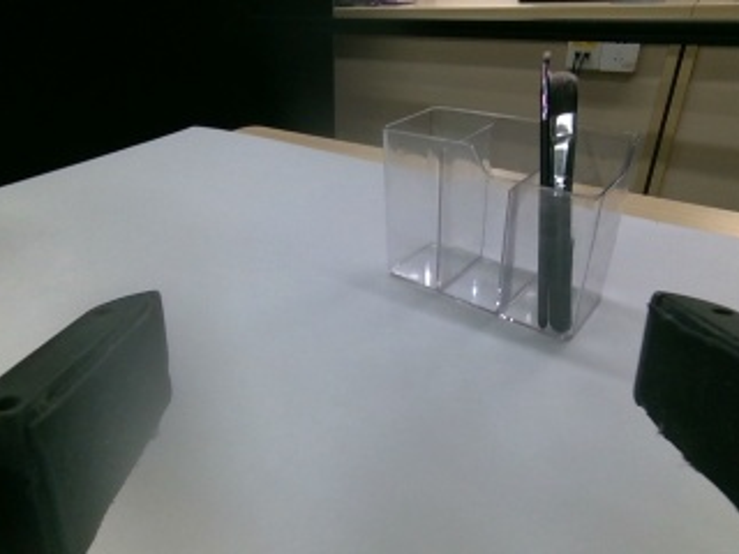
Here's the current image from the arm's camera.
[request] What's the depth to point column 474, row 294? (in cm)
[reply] 30
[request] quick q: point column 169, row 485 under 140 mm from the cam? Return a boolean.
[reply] false
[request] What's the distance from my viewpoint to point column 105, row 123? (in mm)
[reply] 918
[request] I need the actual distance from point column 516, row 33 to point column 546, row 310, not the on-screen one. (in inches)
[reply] 39
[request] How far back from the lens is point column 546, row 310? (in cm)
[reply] 27
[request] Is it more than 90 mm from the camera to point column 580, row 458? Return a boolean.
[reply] true
